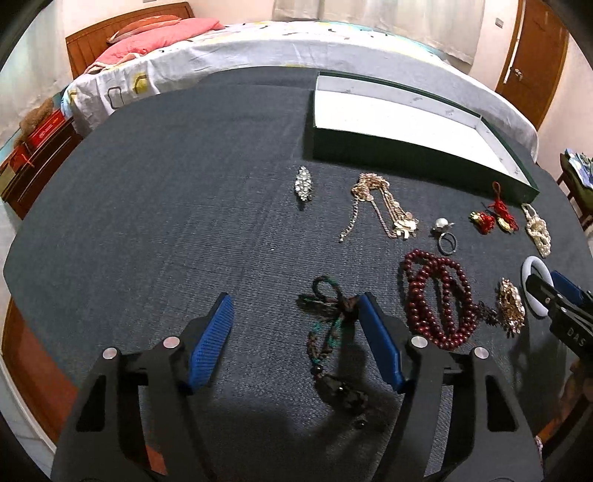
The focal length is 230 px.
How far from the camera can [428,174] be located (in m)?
0.197

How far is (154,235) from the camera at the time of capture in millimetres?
154

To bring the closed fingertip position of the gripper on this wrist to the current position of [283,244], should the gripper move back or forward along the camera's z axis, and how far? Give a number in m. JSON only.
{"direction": "forward", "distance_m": 0.024}

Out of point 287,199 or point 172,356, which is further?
point 287,199

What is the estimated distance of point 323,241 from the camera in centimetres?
15.6

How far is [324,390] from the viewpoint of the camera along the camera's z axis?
10.4 centimetres

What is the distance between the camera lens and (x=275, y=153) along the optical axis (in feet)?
0.684

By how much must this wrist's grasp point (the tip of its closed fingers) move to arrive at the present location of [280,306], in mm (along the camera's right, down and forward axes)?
(-10, 5, 0)

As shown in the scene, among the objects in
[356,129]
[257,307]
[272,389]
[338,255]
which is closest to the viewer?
[272,389]

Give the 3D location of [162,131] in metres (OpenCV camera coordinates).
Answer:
(-0.182, -0.146, 0.245)

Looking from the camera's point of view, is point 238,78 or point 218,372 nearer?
point 218,372

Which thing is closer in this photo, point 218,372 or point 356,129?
point 218,372

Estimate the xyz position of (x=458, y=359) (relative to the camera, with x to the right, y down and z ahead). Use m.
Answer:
(0.061, 0.045, 0.061)

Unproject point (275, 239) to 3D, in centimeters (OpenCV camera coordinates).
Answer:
(-1.5, 0.0, 15.6)

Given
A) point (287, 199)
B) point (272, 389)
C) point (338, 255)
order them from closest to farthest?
point (272, 389)
point (338, 255)
point (287, 199)

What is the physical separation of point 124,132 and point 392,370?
426mm

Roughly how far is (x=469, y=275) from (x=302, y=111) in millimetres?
266

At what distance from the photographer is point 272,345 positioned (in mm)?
118

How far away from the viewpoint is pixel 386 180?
0.635ft

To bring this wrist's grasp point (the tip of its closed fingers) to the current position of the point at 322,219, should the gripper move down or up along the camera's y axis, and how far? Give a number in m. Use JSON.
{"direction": "up", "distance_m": 0.049}

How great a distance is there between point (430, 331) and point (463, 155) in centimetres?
26.0

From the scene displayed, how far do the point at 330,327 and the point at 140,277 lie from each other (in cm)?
13.5

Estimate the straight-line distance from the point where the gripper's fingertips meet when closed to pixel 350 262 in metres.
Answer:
0.044

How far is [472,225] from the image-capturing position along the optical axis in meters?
0.171

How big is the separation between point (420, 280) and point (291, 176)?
0.431ft

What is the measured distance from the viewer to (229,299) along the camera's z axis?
112 mm

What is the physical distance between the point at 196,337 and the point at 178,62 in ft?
2.553
